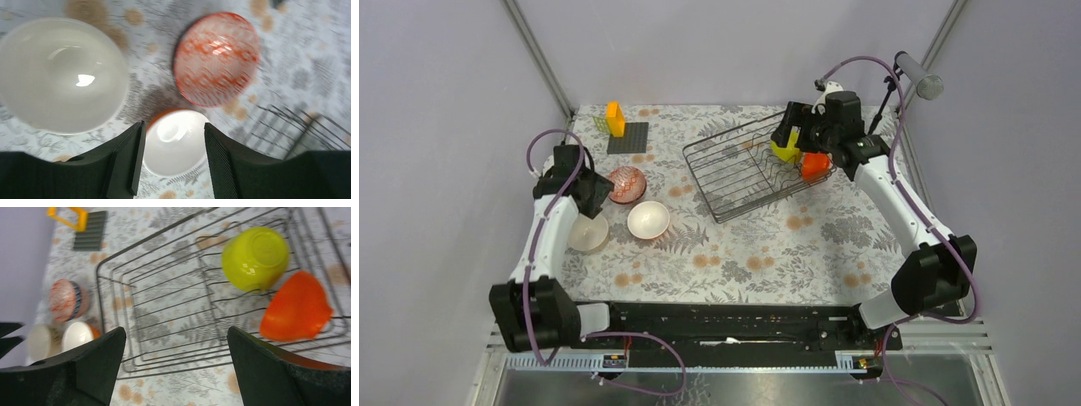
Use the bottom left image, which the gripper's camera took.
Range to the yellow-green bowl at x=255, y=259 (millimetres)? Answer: 268 mm
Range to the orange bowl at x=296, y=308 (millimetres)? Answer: 225 mm
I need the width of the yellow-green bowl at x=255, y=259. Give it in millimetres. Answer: 99 mm
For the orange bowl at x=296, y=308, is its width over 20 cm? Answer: no
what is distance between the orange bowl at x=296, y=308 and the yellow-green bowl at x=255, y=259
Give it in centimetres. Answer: 9.2 cm
